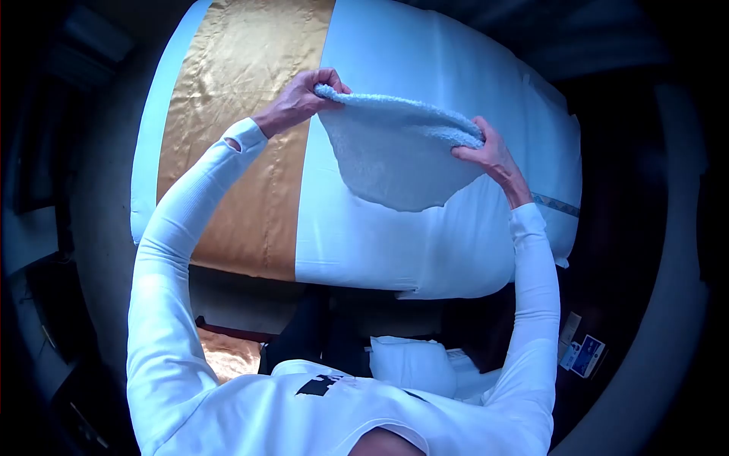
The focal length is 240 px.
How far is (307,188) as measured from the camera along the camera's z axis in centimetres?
61.5

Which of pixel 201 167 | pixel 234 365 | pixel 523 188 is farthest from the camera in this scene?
pixel 234 365

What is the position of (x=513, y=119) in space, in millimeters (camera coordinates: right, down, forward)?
(588, -414, 676)

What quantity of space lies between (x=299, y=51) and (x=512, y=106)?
782mm

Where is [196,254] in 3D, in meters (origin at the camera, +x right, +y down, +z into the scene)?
(-0.516, 0.082, 0.613)

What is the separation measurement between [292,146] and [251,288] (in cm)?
72.9

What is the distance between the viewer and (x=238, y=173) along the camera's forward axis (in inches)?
10.04

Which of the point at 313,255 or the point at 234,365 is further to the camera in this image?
the point at 234,365

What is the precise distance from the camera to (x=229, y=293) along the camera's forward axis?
1.024 meters

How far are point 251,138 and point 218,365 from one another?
966mm

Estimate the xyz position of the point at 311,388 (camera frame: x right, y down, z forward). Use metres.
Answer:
(-0.058, 0.193, 0.232)

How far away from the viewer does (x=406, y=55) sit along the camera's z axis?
0.591 m

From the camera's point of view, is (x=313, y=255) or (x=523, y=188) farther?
(x=313, y=255)

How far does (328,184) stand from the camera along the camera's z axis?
24.37 inches

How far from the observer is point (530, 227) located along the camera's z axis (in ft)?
0.878

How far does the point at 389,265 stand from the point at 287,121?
0.550m

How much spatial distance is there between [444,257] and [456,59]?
27.39 inches

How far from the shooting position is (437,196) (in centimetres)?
53.6

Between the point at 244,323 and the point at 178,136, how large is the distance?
3.033ft

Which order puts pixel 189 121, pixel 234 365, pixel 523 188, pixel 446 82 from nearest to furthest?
pixel 523 188, pixel 189 121, pixel 446 82, pixel 234 365

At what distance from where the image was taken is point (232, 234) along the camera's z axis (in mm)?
608

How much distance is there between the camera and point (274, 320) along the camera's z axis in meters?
1.001
